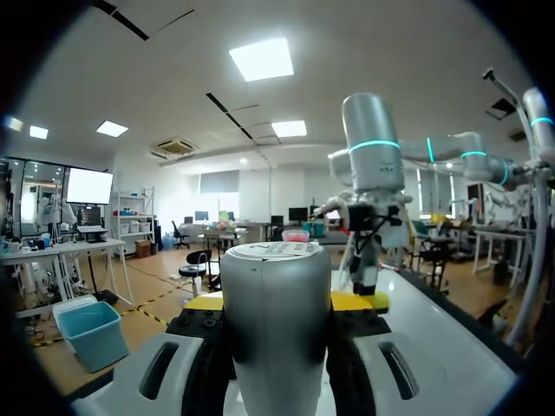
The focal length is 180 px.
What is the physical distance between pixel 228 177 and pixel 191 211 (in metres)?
1.703

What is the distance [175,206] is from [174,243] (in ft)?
3.845

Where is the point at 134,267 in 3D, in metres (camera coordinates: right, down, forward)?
(-2.784, 1.004, 2.546)

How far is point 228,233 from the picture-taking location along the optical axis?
7.364 ft

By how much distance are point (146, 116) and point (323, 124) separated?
3148 mm

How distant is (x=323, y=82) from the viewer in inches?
73.15

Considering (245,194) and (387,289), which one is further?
(245,194)

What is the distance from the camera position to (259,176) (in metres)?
5.220

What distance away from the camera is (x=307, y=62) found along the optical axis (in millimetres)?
1504

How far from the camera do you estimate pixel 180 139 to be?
328.4cm

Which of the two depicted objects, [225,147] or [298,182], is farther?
[298,182]

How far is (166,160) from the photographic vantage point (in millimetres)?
4401

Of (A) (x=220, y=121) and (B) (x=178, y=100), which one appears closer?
(B) (x=178, y=100)

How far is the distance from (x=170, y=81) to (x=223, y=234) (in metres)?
2.105

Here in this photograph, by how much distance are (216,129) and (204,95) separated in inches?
44.71

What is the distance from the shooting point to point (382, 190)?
0.853 ft

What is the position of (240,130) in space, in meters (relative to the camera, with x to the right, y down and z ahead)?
(-0.800, -1.635, 3.246)

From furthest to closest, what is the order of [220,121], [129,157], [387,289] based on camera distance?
[129,157] → [220,121] → [387,289]

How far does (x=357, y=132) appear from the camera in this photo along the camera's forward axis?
271mm

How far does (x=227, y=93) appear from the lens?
201.9cm

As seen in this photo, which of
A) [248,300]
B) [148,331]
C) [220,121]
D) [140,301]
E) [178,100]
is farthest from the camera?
[220,121]

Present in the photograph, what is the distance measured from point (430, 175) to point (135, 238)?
25.824 feet

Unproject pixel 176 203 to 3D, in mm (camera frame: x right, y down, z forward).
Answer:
(-3338, -356, 5139)
